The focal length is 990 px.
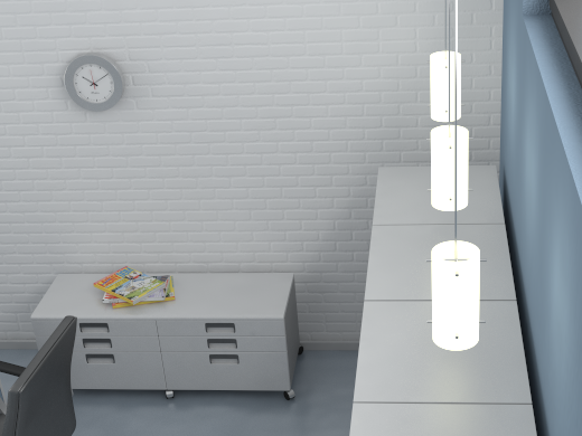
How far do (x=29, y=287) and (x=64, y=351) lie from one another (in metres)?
1.56

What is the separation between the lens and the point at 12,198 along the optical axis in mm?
5062

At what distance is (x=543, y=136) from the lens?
110 inches

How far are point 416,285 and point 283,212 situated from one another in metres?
1.51

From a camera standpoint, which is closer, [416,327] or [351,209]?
[416,327]

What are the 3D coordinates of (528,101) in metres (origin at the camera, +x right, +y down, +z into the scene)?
(0.78, -0.38, 3.22)

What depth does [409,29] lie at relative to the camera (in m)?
4.42

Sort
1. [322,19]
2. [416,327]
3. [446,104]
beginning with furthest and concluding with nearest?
[322,19], [446,104], [416,327]

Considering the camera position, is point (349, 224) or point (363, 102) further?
point (349, 224)

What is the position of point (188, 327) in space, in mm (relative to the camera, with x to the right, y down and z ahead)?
(-485, 518, 4724)

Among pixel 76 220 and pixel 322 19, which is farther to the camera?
pixel 76 220

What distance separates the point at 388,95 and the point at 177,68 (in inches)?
39.0

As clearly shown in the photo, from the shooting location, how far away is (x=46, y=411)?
383 cm

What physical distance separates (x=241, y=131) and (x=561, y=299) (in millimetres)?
2546

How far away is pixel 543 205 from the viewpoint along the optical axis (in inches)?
111

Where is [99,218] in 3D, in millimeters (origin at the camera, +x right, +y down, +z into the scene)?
(-969, 3, 5053)

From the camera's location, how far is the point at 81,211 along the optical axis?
16.6ft

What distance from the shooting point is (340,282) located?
5.05 m

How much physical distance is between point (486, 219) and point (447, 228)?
0.17 m

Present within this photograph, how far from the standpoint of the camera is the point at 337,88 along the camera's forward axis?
459 cm

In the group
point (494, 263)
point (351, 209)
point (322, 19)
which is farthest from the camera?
point (351, 209)

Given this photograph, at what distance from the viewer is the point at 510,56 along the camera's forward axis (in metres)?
3.93

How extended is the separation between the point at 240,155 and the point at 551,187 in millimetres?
2374
